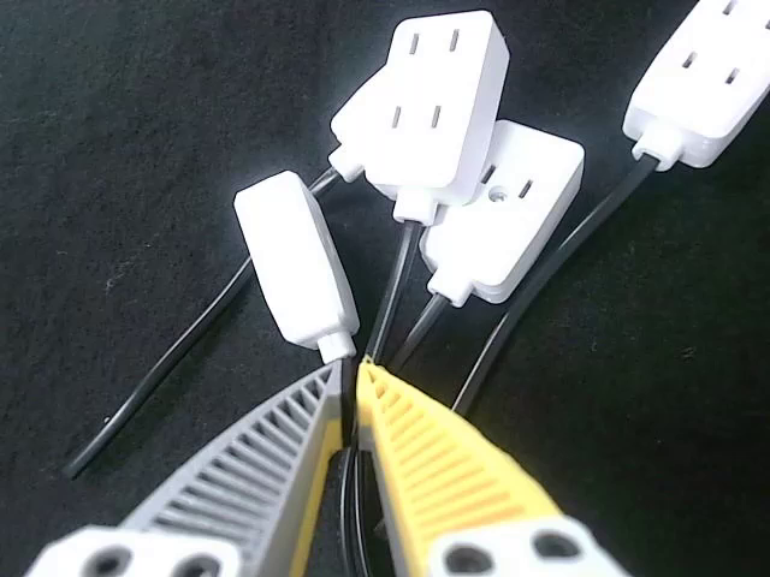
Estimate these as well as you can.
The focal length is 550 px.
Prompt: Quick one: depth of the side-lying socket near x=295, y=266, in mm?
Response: around 158 mm

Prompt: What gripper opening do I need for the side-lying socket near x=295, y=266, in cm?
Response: around 2.6 cm

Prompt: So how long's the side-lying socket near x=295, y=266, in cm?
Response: around 5.2 cm

